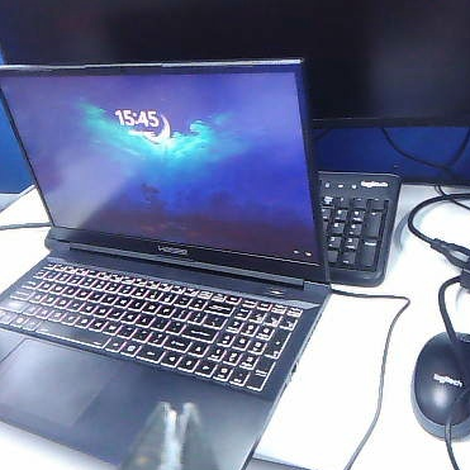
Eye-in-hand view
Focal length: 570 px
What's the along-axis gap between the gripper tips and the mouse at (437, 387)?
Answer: Something like 23.2 cm.
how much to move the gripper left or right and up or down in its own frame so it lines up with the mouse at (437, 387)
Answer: It's 16.0 cm right and 27.1 cm down in the gripper's frame.
